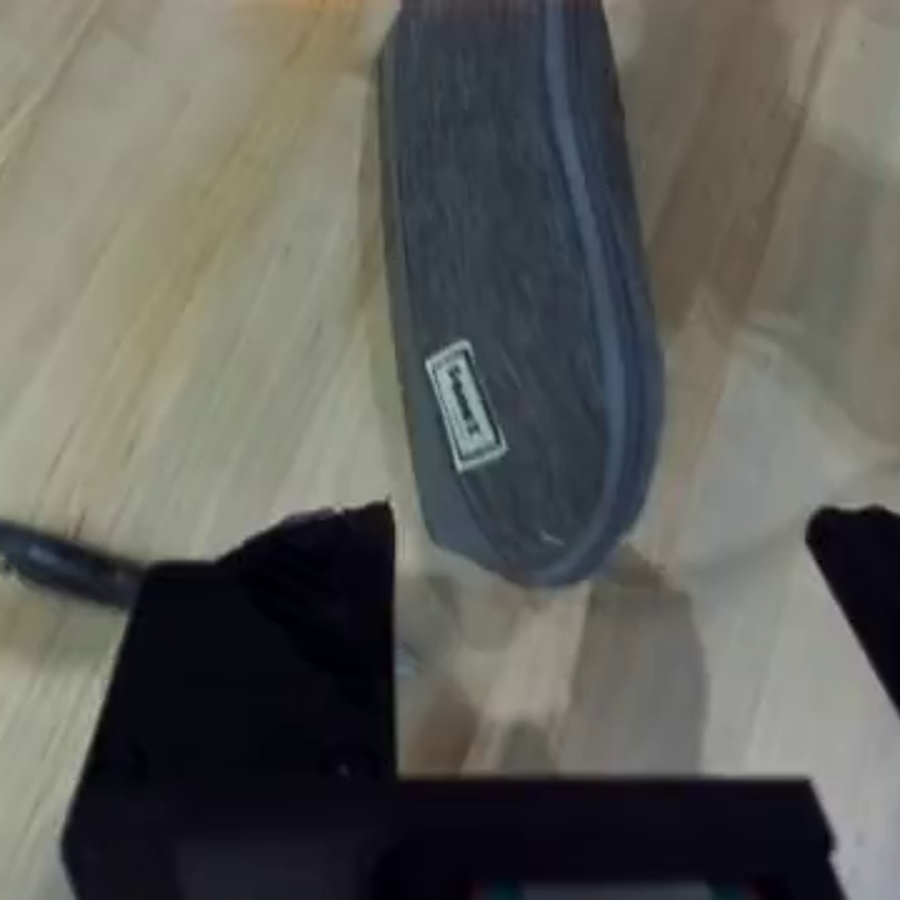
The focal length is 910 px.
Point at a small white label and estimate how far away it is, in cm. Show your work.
Position in the image: (451, 371)
Edge pixels: (445, 350), (483, 464)
Apparent span = √((483 − 445)² + (464 − 350)²) = 120 px
True span ≈ 3.8 cm
Distance from the camera = focal length × true span / apparent span = 910 × 3.8 / 120 = 28.8 cm
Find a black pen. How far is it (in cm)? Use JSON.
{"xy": [58, 563], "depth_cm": 28.4}
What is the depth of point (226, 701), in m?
0.113
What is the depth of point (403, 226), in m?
0.311
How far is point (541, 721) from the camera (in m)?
0.306
